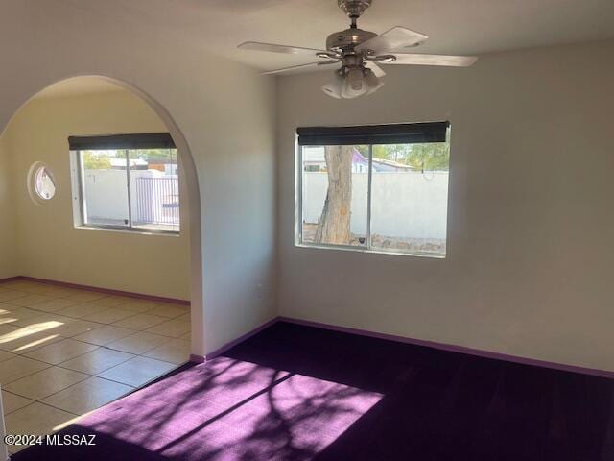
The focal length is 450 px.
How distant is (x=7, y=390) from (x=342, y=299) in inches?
111

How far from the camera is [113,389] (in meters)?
3.24

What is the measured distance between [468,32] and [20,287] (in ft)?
20.2

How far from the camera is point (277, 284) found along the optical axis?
4730 mm

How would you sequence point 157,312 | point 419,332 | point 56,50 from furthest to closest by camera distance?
point 157,312
point 419,332
point 56,50

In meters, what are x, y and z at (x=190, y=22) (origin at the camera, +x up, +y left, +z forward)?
(1.33, 0.74, 2.86)

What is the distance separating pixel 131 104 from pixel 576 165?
4605 millimetres

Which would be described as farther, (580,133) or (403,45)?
(580,133)

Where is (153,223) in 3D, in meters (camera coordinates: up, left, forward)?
(0.09, 1.87, 5.49)

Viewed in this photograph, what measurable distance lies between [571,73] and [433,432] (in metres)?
2.77

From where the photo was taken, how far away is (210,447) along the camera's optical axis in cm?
259

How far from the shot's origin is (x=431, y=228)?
403cm

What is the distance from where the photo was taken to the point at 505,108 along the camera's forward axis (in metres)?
3.58

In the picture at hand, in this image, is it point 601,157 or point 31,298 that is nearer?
point 601,157

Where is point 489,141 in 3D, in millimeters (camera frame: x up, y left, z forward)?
(723, -1490, 3656)

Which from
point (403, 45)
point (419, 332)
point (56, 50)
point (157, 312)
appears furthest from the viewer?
point (157, 312)

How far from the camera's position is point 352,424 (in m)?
2.82

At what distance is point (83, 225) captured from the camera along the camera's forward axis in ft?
19.6

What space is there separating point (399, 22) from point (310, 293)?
267 centimetres

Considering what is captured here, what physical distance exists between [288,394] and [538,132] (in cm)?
276

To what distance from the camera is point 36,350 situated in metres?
3.94

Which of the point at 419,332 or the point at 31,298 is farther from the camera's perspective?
the point at 31,298

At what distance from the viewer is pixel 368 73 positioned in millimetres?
2250
